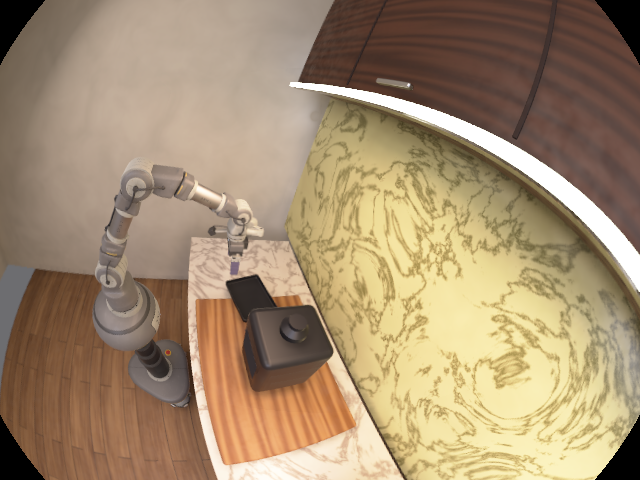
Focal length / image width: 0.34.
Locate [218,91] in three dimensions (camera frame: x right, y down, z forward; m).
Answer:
(-0.658, -0.963, 1.092)

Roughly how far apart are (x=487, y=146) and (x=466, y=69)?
229mm

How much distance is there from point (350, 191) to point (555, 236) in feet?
2.96

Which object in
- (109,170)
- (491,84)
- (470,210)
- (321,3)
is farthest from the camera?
(109,170)

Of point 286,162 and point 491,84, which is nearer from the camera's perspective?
point 491,84

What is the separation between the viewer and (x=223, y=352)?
2.611 ft

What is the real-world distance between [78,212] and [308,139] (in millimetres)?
2098

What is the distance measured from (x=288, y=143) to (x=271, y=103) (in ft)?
1.12

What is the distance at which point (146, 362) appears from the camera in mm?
820

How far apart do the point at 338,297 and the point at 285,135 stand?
3.897 feet

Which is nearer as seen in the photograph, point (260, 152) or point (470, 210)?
point (470, 210)

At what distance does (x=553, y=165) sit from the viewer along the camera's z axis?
7.00 inches

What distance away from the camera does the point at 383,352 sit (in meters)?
0.82

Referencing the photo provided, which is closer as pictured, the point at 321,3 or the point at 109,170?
the point at 321,3

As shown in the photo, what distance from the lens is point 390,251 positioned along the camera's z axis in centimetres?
83.6

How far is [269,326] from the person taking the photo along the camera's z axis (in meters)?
0.64

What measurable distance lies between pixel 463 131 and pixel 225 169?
5.156 feet

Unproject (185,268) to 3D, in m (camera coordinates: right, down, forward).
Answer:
(-1.337, 0.283, 1.893)

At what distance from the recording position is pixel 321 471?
513 millimetres

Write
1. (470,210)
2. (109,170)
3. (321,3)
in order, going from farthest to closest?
(109,170) > (321,3) > (470,210)

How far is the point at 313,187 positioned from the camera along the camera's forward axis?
55.83 inches

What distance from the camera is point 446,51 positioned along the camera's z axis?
30.6cm

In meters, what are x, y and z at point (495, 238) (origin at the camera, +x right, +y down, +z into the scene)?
(0.490, -0.004, 0.477)
